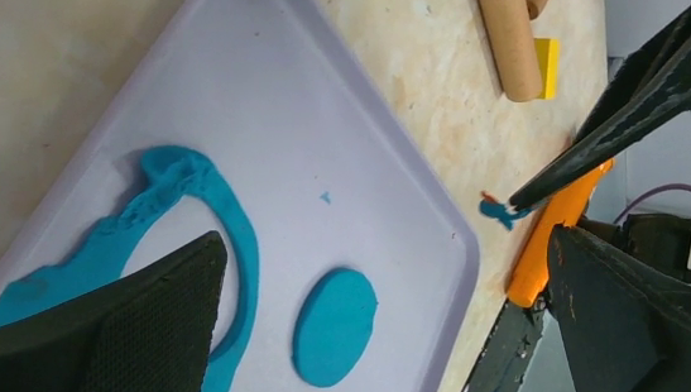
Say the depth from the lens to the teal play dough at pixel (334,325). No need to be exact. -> 29 centimeters.
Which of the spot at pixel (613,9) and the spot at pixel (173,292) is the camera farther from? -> The spot at pixel (613,9).
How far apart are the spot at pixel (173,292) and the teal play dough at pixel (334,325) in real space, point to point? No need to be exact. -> 19 centimeters.
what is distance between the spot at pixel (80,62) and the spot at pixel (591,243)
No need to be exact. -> 16 centimeters.
